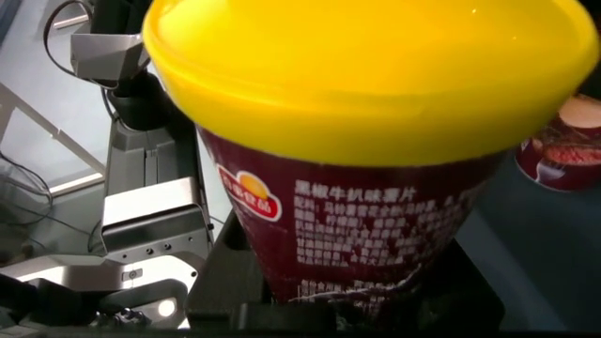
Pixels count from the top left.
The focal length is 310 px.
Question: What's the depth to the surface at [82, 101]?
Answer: Roughly 77.6 inches.

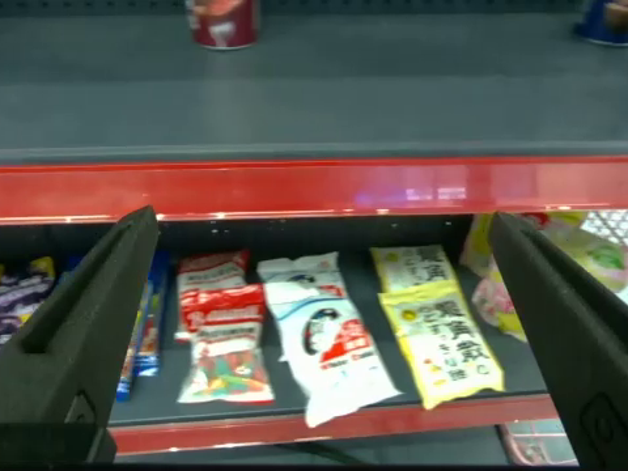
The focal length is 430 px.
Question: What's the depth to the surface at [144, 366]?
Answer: Roughly 22.9 inches.

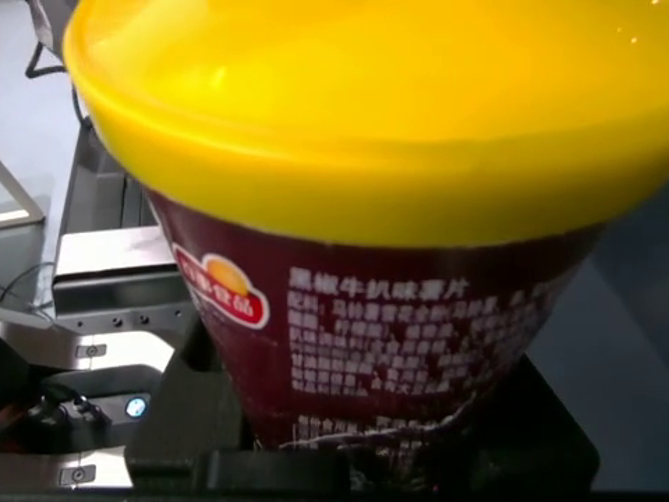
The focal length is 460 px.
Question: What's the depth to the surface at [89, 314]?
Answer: Roughly 16.8 inches.

